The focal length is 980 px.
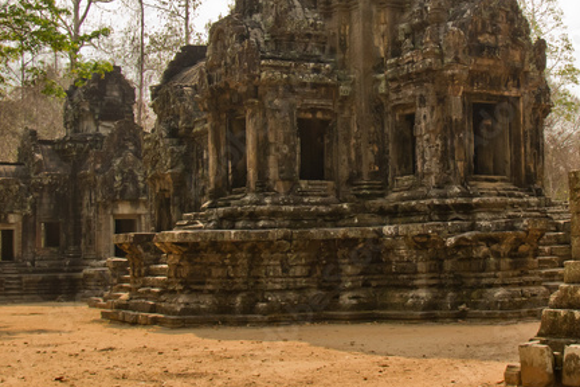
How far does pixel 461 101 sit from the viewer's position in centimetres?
1613

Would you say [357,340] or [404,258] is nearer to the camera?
[357,340]

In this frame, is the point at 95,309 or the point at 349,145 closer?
the point at 349,145

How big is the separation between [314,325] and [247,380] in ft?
20.1

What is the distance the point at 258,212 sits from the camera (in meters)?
16.5

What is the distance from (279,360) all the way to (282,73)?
7618mm

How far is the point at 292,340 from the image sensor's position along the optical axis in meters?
12.7

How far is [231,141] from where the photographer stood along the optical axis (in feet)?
60.9

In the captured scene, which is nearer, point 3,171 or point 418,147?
point 418,147

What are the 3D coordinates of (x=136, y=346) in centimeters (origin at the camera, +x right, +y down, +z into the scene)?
(-193, 192, 1286)

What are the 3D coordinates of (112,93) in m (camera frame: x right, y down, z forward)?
(-5.50, -3.14, 30.99)

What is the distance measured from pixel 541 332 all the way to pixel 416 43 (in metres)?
9.97

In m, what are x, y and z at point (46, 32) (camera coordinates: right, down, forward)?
(-4.02, -2.68, 16.53)

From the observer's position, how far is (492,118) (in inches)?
676

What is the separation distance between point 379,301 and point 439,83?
3.72m

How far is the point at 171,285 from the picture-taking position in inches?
650

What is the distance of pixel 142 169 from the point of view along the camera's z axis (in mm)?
28360

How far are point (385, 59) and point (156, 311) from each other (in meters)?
5.87

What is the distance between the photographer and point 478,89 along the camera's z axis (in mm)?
16378

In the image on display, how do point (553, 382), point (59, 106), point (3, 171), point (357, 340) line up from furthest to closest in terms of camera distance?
1. point (59, 106)
2. point (3, 171)
3. point (357, 340)
4. point (553, 382)

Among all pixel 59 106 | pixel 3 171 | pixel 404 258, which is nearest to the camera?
pixel 404 258

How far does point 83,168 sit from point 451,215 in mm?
16374

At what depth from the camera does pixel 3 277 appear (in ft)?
93.7
